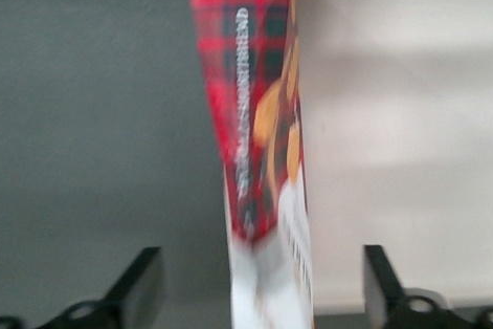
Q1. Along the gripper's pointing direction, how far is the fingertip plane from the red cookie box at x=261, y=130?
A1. Approx. 0.011 m.

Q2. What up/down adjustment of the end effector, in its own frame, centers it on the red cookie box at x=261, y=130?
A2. Up: 0.049 m.

